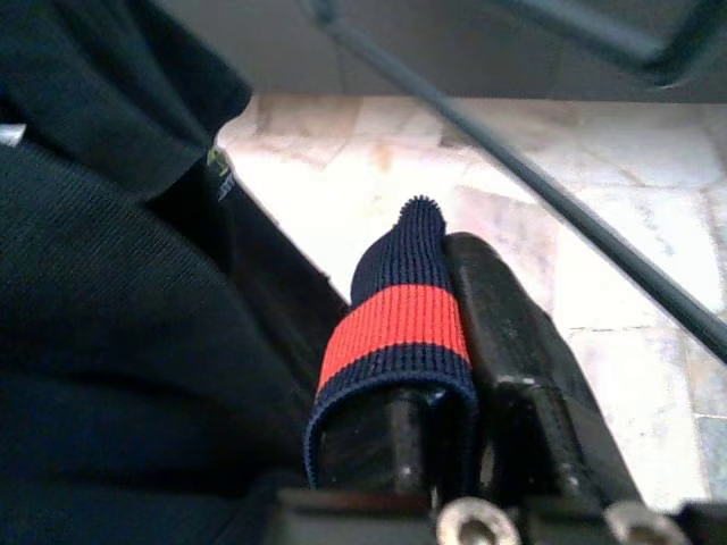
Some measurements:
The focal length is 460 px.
**So how far away from us is the spot at (604, 429) in this picture? Report lengths in cm. Just the number.**
6.7

**How far off is the spot at (682, 432) from whoever took this picture? Report lengths in cm. Just the number.**
78.2

**Compute the depth of the spot at (683, 427) in camera coordinates. Report lengths in cm. Just the number.**
78.5

**Measure how far the spot at (604, 429) and the spot at (693, 472) are from each other. Report lengths in cm. Just the number.**
90.6

**the depth at the spot at (693, 472)? Report lengths in cm. Just the number.**
75.3

**Along the viewing direction, how far away is the spot at (360, 368)? Report lengths in cm. Just the number.**
6.0

